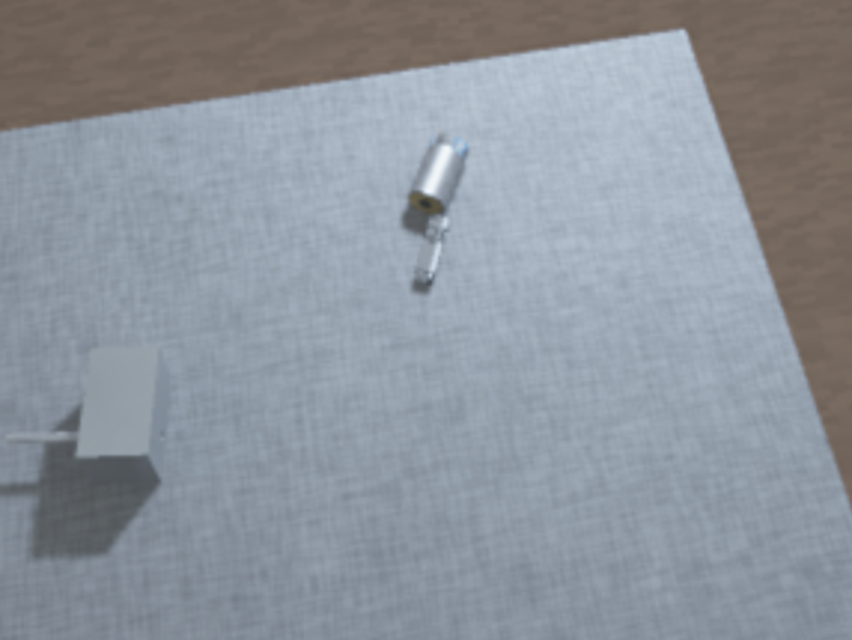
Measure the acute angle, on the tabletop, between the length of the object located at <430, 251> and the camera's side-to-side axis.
76 degrees
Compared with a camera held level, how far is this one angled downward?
62 degrees
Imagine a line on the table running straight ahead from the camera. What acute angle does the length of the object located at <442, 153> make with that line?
23 degrees
